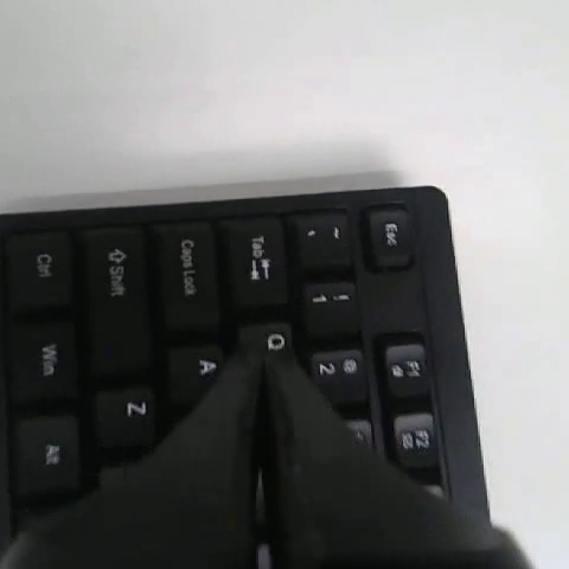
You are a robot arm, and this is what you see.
1. In order to align with the keyboard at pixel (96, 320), should the arm translate left or right?
left
2. Teleop check — nudging the hand 0.74 inches forward, would it still be short of the keyboard? (yes/no)
yes
